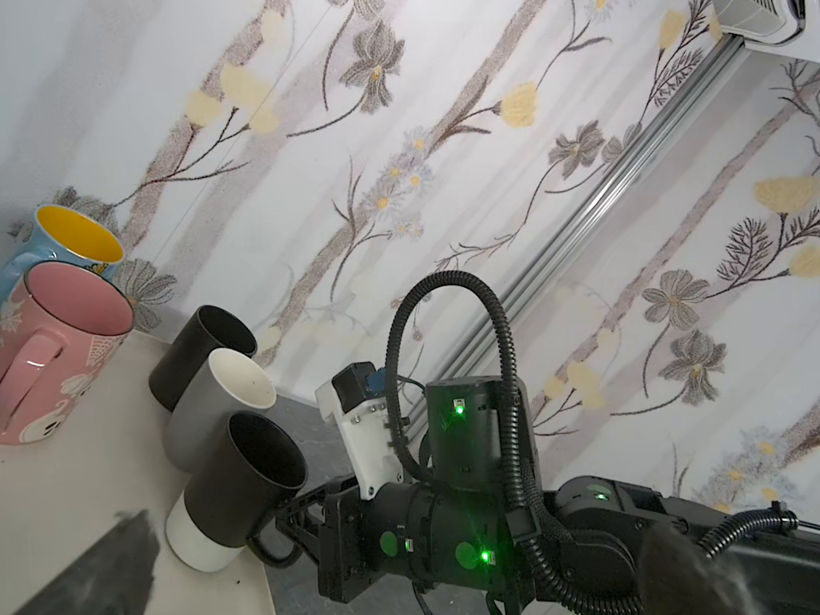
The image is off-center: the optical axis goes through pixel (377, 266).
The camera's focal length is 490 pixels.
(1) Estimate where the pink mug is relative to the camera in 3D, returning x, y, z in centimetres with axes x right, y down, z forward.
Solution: -24.8, 5.3, 34.5
